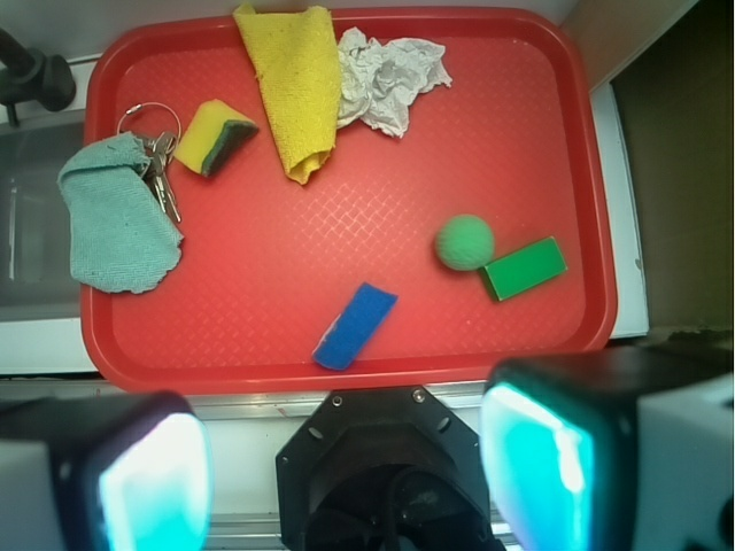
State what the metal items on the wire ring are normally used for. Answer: They are keys, which are normally used for opening locks.
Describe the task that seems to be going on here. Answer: A robot or hand-held gripper seems to be set up to pick up or sort small items on a tray.
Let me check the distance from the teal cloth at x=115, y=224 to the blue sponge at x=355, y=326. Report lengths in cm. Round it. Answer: 21
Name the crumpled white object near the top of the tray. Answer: It looks like a crumpled piece of paper or tissue.
